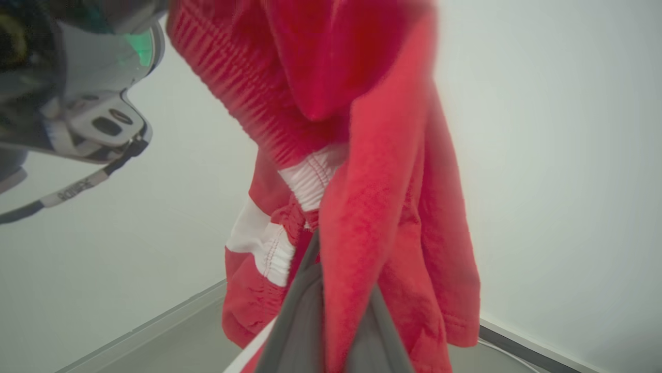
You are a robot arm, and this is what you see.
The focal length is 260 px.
Please report the distance between the lens and the surface at (163, 155).
[A] 64 centimetres
[B] 15 centimetres
[C] 8 centimetres
[D] 31 centimetres
Answer: [A] 64 centimetres
What's the depth of the surface at (231, 153) in this frame?
[A] 76 centimetres
[B] 46 centimetres
[C] 123 centimetres
Answer: [A] 76 centimetres
the camera and the surface at (505, 109) more than 30 centimetres apart?
[A] No
[B] Yes
Answer: [B] Yes
What's the depth of the surface at (535, 48) in this frame?
[A] 76 centimetres
[B] 42 centimetres
Answer: [B] 42 centimetres
Distance from camera to the surface at (76, 300): does it exceed 35 centimetres?
[A] Yes
[B] No
Answer: [A] Yes
How far away does the surface at (522, 256) sit from the point where this was shot?
[A] 96 centimetres
[B] 173 centimetres
[C] 54 centimetres
Answer: [C] 54 centimetres
the camera and the surface at (566, 326) less than 87 centimetres apart?
[A] Yes
[B] No
Answer: [A] Yes
